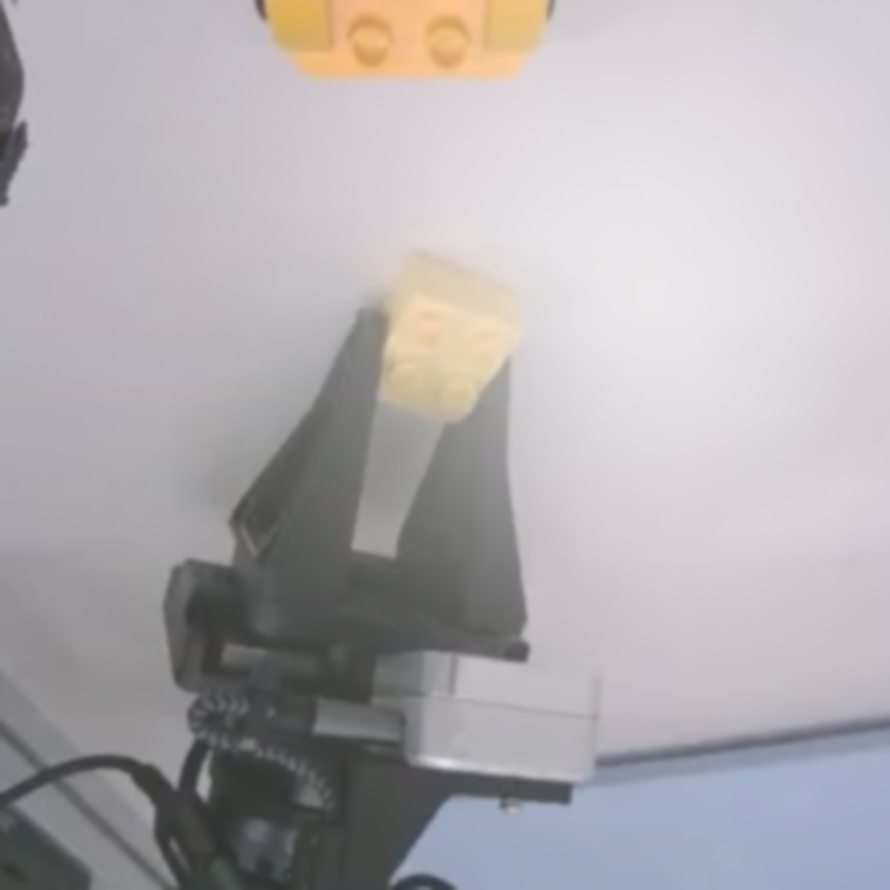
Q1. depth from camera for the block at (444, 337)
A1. 260 millimeters

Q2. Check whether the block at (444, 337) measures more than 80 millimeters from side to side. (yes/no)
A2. No

